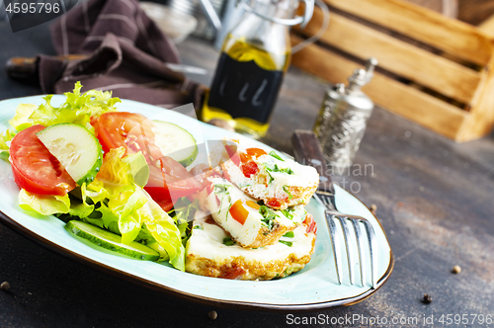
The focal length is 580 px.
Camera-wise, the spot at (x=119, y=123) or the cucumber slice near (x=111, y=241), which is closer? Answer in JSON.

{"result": "cucumber slice near (x=111, y=241)"}

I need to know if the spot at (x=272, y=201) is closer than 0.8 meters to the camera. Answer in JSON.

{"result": true}

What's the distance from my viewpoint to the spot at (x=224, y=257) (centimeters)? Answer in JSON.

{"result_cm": 34.0}

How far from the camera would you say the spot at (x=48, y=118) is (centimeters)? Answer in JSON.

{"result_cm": 37.9}

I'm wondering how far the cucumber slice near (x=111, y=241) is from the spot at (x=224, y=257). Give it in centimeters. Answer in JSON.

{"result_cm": 6.6}

